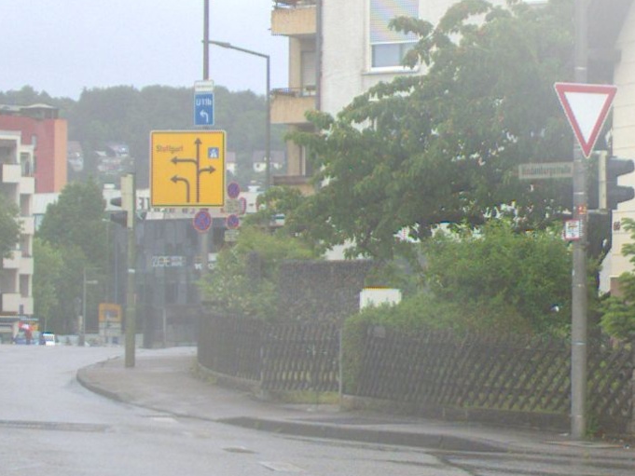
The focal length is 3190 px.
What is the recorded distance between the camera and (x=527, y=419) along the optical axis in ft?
107

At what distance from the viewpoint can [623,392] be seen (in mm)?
31883

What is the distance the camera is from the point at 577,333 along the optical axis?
3647 cm

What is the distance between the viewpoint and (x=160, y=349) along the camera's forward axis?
168 ft

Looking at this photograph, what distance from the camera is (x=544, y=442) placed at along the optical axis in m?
30.6

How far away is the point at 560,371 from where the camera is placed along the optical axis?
1282 inches

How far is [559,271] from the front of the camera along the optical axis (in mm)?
36225

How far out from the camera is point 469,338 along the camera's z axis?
111ft

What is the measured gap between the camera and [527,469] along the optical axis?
26.8 m
